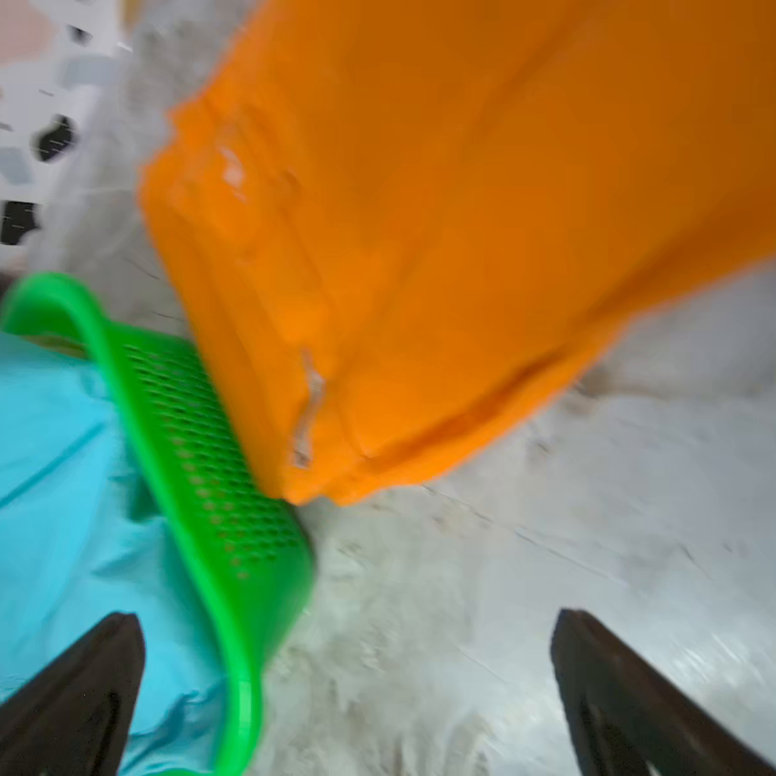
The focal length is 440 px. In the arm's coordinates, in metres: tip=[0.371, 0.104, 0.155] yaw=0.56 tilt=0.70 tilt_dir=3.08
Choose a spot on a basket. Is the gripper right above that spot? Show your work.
Basket: pixel (237, 531)
Spot straight below the gripper: (515, 481)
Error right in the picture ≈ -0.113 m
Error up in the picture ≈ -0.026 m
Picture right, in the arm's axes = (cos(yaw), sin(yaw)) = (cos(0.56), sin(0.56)) = (0.847, 0.531)
Picture up, in the arm's axes = (-sin(yaw), cos(yaw)) = (-0.531, 0.847)
Move = error right × picture right + error up × picture up = -0.113 × (0.847, 0.531) + (-0.026) × (-0.531, 0.847) = (-0.082, -0.082) m
New position = tip + move = (0.371, 0.104) + (-0.082, -0.082) = (0.289, 0.022) m
Length of the move = √((-0.082)² + (-0.082)²) = 0.116 m
Lined up (within 0.02 m)? 0.116 ≥ 0.02, so no
